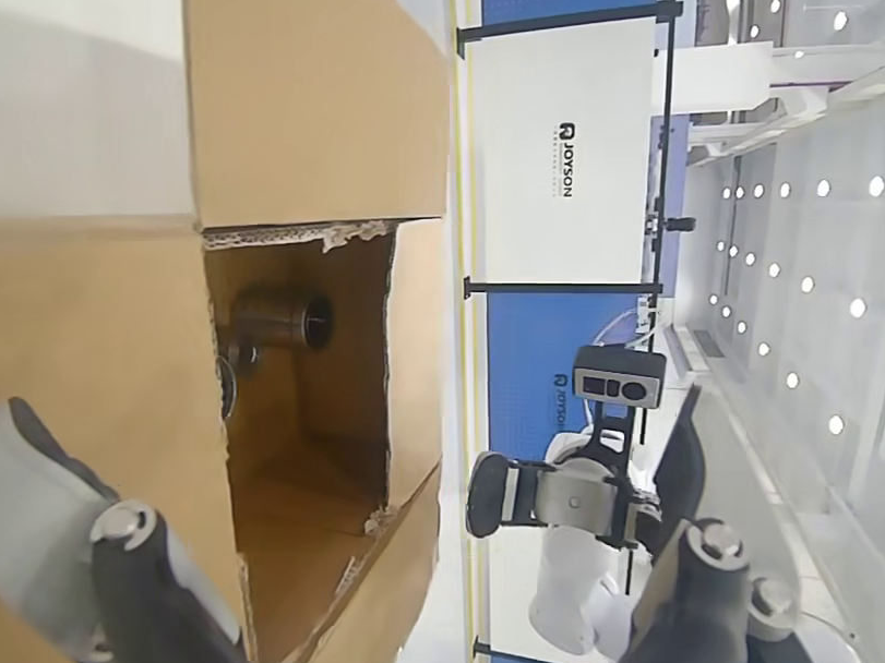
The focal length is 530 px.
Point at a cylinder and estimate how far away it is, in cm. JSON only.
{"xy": [271, 314], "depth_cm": 41.6}
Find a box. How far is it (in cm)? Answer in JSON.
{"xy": [305, 506], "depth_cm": 42.1}
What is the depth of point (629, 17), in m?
2.547
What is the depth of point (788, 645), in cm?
8.0
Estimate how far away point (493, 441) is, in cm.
357.3
